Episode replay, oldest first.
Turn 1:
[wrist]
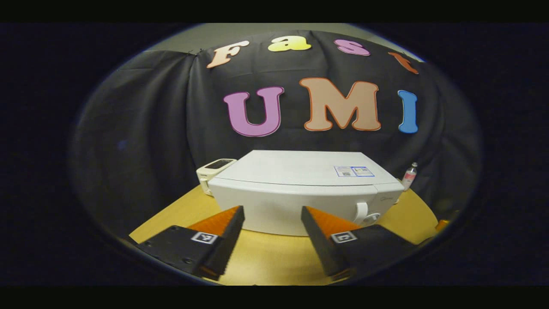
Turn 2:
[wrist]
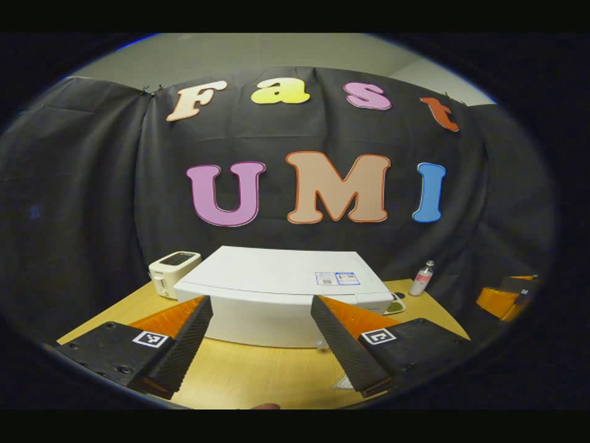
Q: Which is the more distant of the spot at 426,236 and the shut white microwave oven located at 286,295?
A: spot at 426,236
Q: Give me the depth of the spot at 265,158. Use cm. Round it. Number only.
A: 63
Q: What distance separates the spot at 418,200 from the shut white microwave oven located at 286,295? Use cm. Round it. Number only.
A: 63
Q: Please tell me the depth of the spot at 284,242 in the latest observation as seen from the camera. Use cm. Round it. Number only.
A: 68
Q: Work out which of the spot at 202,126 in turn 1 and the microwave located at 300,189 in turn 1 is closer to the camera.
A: microwave located at 300,189 in turn 1
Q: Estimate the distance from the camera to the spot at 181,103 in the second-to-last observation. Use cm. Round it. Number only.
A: 63
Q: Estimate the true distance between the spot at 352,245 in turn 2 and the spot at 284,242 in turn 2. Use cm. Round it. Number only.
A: 24
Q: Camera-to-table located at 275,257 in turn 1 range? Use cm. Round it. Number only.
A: 26
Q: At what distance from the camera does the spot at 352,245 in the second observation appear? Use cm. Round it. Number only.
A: 68
